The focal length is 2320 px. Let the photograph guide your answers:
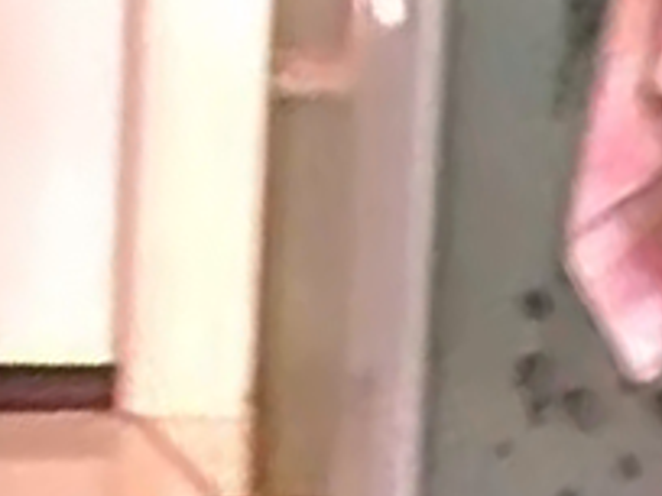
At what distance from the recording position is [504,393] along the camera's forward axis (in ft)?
6.573

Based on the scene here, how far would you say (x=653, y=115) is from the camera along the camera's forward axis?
1.544 meters

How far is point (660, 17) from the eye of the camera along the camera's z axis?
59.44 inches

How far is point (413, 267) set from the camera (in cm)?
199.8

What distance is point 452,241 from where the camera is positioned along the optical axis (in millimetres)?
2005

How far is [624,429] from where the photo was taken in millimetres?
1705

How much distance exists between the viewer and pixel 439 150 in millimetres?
1983
